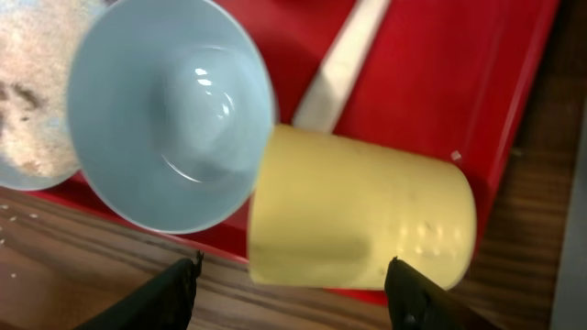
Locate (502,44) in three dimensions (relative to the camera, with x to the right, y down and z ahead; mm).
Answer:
(102, -58, 142)

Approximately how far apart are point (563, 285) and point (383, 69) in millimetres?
144

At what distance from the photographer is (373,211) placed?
4.15 inches

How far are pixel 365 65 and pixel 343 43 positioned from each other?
1.7 centimetres

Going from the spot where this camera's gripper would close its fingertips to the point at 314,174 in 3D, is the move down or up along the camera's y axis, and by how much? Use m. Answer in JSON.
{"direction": "up", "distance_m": 0.031}

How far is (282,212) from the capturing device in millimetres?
107

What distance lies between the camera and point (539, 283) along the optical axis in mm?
153

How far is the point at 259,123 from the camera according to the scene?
0.174 metres

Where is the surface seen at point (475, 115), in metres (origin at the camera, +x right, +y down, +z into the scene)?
(0.094, -0.024, 0.150)

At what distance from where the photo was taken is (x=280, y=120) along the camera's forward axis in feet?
0.580

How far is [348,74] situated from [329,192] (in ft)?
0.265

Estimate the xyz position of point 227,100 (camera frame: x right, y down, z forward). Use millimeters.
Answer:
(-39, -39, 181)

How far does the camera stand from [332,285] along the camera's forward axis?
0.117 meters

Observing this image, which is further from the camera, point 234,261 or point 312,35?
point 234,261

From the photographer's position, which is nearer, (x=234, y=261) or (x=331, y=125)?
(x=331, y=125)

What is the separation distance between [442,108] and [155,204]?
0.165m

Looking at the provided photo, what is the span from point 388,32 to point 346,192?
9.9 cm

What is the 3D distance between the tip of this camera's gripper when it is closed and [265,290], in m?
0.114

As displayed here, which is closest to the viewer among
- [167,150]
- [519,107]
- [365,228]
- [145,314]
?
[145,314]

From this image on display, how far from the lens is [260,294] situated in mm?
197

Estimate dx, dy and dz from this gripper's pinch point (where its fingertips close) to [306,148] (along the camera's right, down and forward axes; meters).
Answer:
(0.006, -0.041, 0.020)

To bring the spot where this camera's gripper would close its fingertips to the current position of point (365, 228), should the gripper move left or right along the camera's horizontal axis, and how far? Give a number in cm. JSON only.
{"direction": "right", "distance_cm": 2.7}

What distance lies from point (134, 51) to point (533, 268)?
24.0 cm

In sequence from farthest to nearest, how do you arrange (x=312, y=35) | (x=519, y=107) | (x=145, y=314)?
(x=312, y=35) → (x=519, y=107) → (x=145, y=314)

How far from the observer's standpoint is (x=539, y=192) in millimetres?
148

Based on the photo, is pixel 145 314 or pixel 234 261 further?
pixel 234 261

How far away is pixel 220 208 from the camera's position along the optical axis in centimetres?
15.7
